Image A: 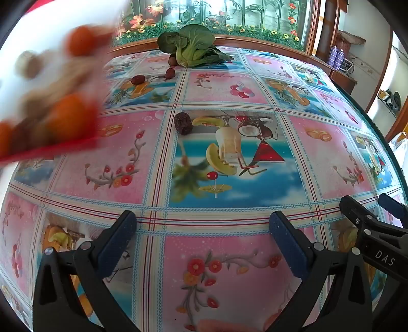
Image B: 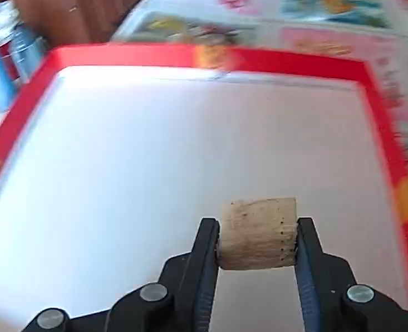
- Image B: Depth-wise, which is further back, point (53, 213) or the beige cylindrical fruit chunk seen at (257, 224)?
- Probably point (53, 213).
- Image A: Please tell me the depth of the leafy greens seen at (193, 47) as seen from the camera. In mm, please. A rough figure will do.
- 256 mm, roughly.
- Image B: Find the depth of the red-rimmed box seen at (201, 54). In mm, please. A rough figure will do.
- About 252 mm from the camera.
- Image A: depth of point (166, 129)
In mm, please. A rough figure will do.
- Roughly 168 mm from the viewpoint.
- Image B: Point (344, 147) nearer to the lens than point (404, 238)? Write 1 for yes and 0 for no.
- 0
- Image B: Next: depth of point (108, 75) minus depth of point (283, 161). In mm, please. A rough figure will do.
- It's 61 mm farther away.
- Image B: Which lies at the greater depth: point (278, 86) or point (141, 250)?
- Point (278, 86) is farther.
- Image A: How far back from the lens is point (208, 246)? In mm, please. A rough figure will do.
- The camera is 100 mm from point (208, 246).
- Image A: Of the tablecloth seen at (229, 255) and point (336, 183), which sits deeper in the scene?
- I think point (336, 183).
